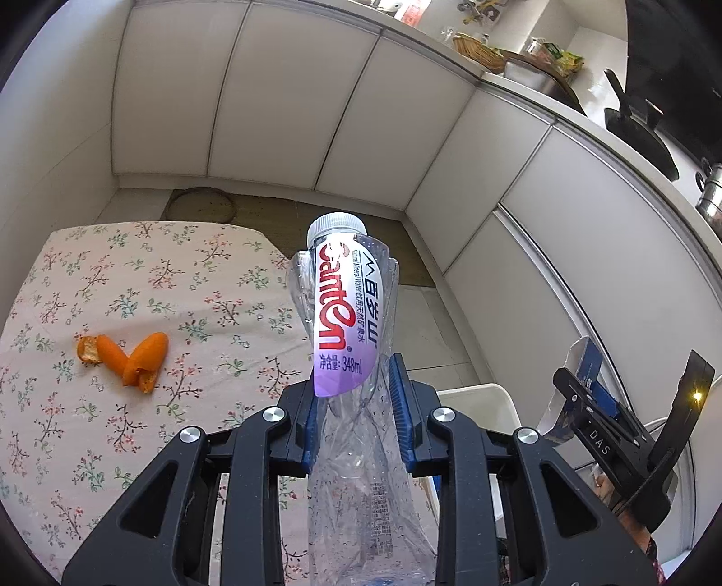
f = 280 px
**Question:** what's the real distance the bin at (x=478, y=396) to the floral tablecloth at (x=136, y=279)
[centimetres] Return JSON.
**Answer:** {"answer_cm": 57.0}

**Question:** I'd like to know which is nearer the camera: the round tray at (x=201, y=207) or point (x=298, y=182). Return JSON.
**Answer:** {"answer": "round tray at (x=201, y=207)"}

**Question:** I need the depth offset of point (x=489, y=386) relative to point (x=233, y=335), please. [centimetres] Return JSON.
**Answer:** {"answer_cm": 10.3}

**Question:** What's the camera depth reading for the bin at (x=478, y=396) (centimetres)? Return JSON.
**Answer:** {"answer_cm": 43.3}

